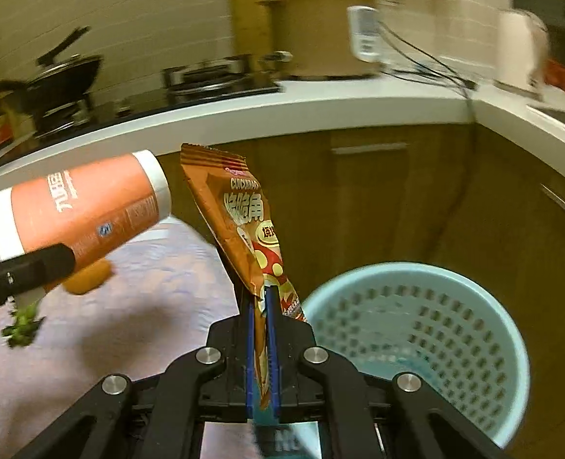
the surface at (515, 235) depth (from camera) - 43.8 cm
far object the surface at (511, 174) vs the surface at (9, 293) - The surface at (511, 174)
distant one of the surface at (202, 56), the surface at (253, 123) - The surface at (202, 56)
